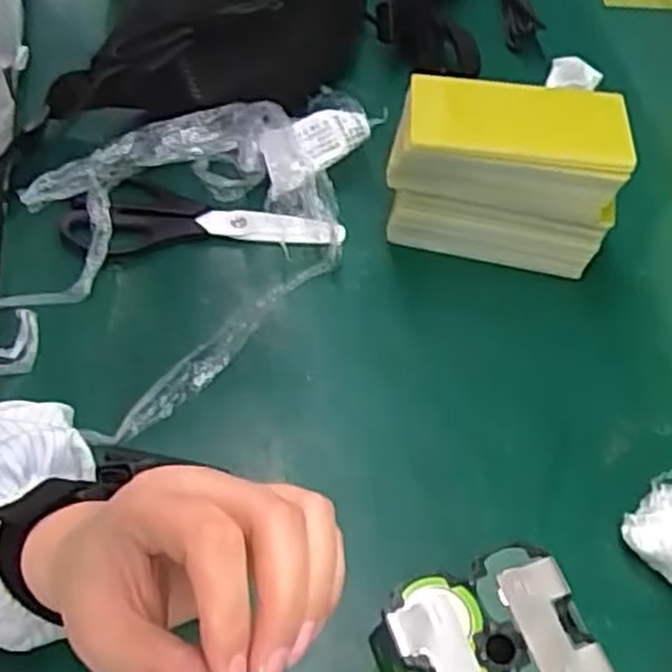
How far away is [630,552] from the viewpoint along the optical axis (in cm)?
46.6

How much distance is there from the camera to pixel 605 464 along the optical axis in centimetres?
50.8

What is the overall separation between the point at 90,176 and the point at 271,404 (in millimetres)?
210

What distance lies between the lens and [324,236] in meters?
0.589

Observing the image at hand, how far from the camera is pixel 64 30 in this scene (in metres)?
0.670

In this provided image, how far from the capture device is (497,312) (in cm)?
57.0

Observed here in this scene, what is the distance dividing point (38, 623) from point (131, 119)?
1.260 ft

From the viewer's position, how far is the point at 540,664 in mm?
292

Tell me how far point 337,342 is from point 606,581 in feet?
0.722

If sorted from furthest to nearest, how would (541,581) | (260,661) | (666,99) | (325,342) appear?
(666,99) → (325,342) → (541,581) → (260,661)

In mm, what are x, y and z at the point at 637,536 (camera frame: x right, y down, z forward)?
(169, 112, 456)

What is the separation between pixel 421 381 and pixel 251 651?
1.007ft

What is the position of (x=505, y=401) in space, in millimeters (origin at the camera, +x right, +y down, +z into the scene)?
(109, 42, 528)

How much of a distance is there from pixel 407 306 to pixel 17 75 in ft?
1.140

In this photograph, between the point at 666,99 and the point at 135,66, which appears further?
the point at 666,99

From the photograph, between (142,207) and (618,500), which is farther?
(142,207)

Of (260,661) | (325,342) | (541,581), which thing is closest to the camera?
(260,661)

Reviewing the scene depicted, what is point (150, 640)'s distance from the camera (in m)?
0.262

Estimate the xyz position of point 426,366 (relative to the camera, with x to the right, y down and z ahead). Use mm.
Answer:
(60, 20, 542)

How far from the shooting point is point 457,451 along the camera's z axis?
1.672ft

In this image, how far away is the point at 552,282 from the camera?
1.928 feet

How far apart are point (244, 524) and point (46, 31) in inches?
21.06

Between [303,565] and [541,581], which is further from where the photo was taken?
[541,581]
